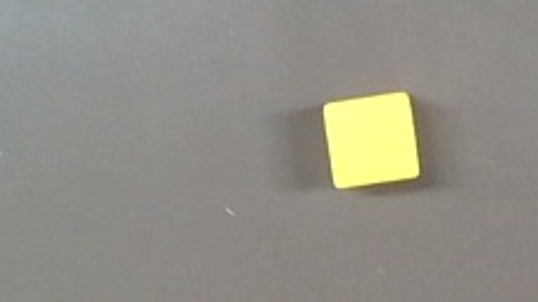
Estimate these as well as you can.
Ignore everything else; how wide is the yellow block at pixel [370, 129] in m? 0.049 m.
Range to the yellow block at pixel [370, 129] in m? 0.526 m.
